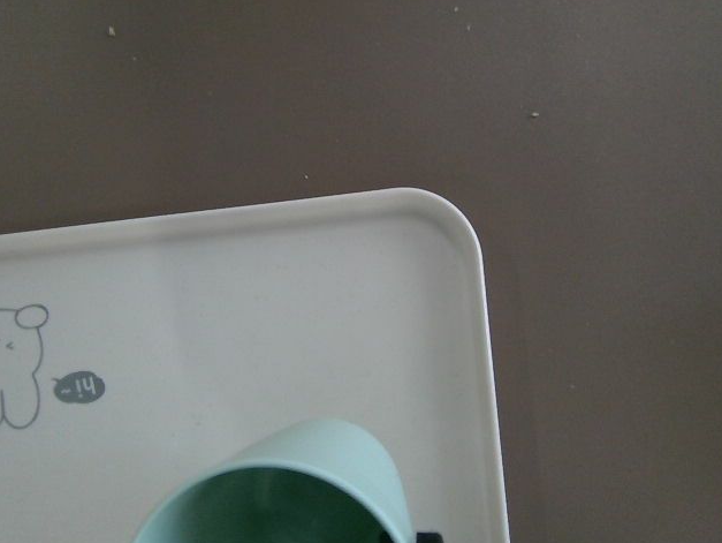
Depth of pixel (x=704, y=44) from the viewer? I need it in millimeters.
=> 229
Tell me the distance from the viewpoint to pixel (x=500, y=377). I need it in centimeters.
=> 24.0
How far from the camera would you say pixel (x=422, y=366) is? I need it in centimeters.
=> 24.4
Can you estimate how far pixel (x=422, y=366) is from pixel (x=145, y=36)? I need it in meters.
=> 0.213
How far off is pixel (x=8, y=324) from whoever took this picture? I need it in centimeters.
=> 27.6
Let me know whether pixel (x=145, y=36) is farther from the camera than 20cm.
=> yep
